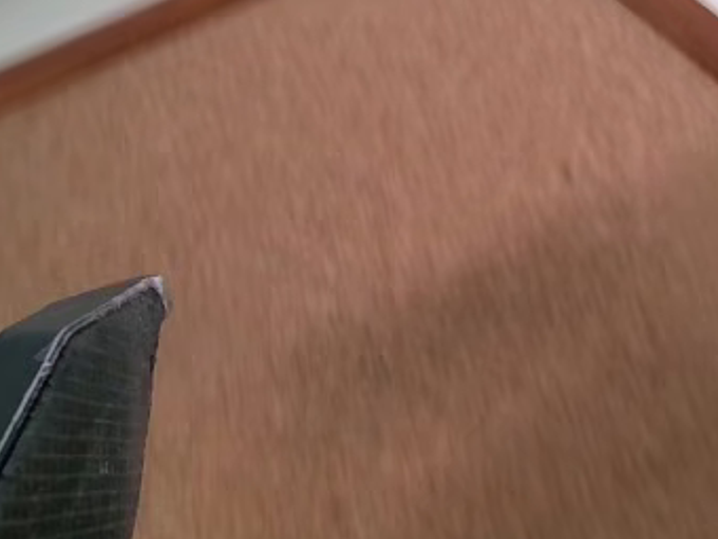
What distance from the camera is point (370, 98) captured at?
0.247m

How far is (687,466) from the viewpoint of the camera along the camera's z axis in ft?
0.579

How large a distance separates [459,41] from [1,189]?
143mm

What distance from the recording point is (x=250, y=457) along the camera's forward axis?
0.189m

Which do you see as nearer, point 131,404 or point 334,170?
point 131,404

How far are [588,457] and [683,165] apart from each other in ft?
0.289

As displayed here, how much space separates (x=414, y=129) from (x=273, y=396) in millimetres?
89

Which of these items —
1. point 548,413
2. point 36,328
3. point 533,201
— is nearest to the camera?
point 36,328

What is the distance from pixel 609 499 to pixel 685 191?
87 mm

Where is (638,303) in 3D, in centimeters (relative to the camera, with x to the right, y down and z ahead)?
(6.8, 0.8, 19.9)

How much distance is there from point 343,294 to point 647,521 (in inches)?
3.43

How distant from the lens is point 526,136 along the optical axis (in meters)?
0.232

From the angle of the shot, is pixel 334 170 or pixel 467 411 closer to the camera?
pixel 467 411

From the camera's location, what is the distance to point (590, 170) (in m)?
0.223

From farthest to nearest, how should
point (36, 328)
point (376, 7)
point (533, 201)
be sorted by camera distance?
point (376, 7)
point (533, 201)
point (36, 328)

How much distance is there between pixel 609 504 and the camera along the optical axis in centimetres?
17.4

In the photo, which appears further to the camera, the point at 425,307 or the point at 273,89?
the point at 273,89

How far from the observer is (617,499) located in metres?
0.174

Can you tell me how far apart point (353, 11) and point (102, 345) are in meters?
0.209

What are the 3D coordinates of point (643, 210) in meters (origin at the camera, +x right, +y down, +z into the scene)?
(0.074, -0.015, 0.214)

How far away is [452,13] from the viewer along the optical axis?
0.264 m

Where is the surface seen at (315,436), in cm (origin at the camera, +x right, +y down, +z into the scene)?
(-1.0, 3.8, 19.0)

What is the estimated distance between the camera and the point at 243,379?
19.9 cm
